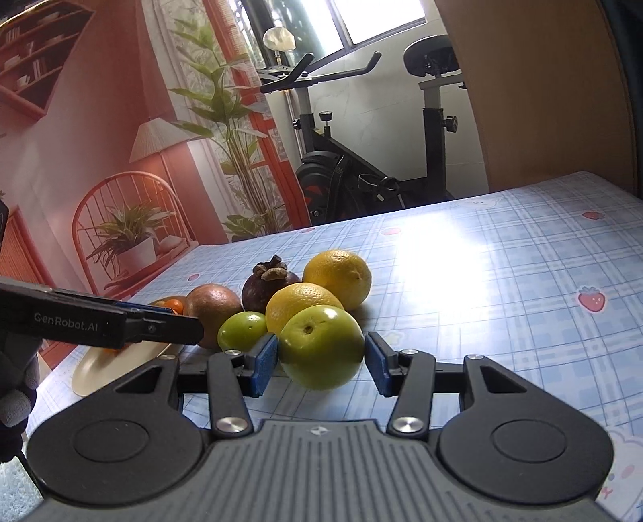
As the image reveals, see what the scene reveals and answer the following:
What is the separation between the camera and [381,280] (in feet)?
0.966

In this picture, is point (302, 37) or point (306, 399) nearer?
point (306, 399)

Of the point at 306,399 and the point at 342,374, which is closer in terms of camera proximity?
the point at 342,374

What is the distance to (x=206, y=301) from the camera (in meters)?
0.258

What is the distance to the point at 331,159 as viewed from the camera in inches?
46.74

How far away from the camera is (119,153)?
78.9cm

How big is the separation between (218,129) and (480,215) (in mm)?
999

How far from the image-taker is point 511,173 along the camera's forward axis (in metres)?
0.458

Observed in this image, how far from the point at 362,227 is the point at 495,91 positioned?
35.2 centimetres

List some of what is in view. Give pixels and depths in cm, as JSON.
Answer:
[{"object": "green fruit", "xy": [320, 347], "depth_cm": 12.8}, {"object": "checked counter", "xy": [502, 281], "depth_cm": 21.8}]

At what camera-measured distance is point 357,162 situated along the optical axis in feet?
3.669

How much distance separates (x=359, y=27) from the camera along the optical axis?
1162 millimetres

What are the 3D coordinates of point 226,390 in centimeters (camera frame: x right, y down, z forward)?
(-2.4, 3.2, 7.1)

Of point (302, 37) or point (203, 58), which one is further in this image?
point (302, 37)

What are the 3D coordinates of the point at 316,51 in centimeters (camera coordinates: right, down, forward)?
(-0.9, -121.0, 138.6)

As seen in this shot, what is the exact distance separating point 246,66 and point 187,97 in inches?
11.50

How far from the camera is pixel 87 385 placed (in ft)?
0.844

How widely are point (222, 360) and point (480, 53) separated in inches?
22.92
